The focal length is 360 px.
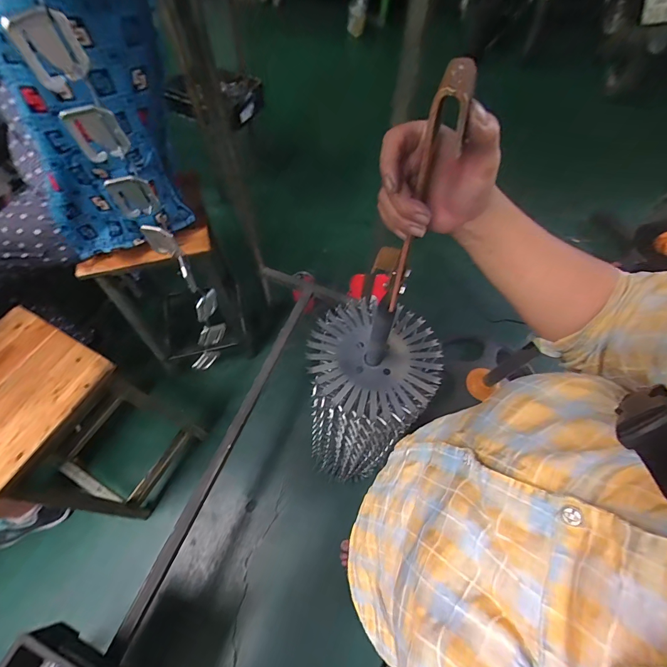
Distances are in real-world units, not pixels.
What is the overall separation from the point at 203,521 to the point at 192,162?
141.0 cm

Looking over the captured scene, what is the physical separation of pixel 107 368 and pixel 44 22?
0.629m

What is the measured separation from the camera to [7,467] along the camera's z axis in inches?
24.57

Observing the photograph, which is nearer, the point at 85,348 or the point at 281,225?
the point at 85,348

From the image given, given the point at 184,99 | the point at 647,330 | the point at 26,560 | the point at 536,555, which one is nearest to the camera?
the point at 536,555

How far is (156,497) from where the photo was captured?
1.195m

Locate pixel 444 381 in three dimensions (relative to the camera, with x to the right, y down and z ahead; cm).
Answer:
(40.8, 17.6, 131.7)

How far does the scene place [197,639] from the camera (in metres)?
1.016

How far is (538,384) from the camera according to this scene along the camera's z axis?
281 mm

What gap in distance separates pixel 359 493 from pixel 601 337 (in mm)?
967

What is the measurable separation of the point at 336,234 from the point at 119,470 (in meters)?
1.250

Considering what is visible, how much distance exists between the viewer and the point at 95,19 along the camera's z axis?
50.6 centimetres

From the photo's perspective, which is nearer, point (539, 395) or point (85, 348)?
point (539, 395)

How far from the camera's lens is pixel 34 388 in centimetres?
69.6

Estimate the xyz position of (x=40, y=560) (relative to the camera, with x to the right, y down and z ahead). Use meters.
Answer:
(-0.934, 0.724, 1.144)

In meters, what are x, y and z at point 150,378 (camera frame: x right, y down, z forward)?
(-0.660, 0.161, 1.293)

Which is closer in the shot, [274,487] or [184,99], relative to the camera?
[274,487]

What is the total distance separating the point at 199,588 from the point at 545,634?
47.01 inches

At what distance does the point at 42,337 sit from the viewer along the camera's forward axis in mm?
739

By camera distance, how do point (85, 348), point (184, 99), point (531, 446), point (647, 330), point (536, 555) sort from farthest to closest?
1. point (184, 99)
2. point (85, 348)
3. point (647, 330)
4. point (531, 446)
5. point (536, 555)

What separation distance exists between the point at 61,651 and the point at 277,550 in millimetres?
574

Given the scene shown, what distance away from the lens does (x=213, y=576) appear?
1088 mm

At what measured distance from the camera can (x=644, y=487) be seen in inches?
7.26
